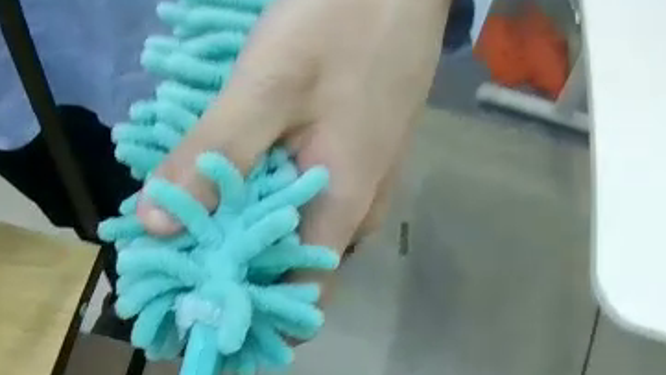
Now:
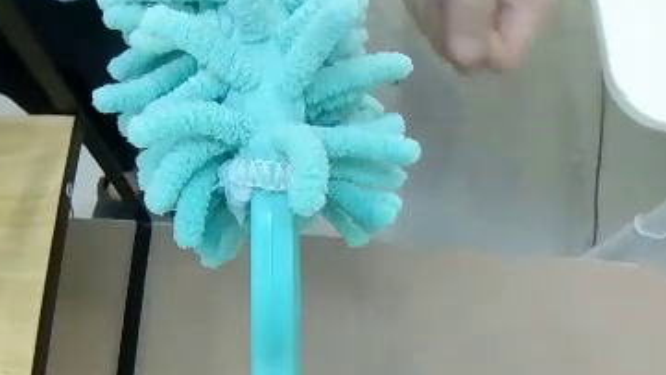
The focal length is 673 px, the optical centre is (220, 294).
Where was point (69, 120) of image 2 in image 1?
[95, 249]
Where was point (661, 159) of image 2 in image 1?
[648, 358]
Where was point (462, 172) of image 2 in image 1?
[453, 349]
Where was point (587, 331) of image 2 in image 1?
out of view
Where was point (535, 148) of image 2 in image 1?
[528, 335]
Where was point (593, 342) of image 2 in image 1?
out of view
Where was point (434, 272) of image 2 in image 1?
out of view
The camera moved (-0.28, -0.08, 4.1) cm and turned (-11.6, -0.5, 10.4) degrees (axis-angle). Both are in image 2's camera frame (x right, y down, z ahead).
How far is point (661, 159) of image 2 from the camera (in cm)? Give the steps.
In image 1: (648, 358)
Lens distortion: too large to triangulate
Depth by eye: about 114.0 cm
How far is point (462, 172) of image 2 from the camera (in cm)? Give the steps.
In image 1: (453, 349)
Lens distortion: too large to triangulate
Depth by eye: about 121.8 cm
